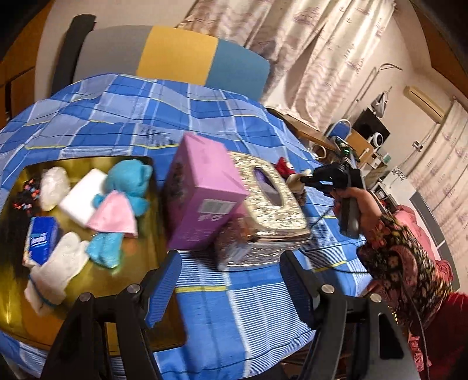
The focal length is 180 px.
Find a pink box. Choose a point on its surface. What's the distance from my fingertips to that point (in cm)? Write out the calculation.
Where the fingertips would meet: at (229, 251), depth ≈ 13.1 cm
Pink box: at (202, 199), depth ≈ 16.9 cm
Ahead = object depth - fingertip depth = 16.9 - 13.1 = 3.8 cm
Right of the fingertips ≈ -2.6 cm
Down from the fingertips ≈ -4.0 cm
Distance = sqrt(ahead^2 + right^2 + down^2) = sqrt(3.8^2 + (-2.6)^2 + (-4.0)^2) = 6.1 cm
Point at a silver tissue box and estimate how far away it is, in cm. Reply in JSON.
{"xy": [272, 205], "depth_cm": 22.8}
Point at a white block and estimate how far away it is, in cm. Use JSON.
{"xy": [82, 199], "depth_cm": 19.7}
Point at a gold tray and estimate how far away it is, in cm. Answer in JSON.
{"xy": [146, 228], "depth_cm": 24.1}
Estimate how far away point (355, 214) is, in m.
0.272
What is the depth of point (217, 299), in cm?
21.4
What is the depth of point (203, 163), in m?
0.181
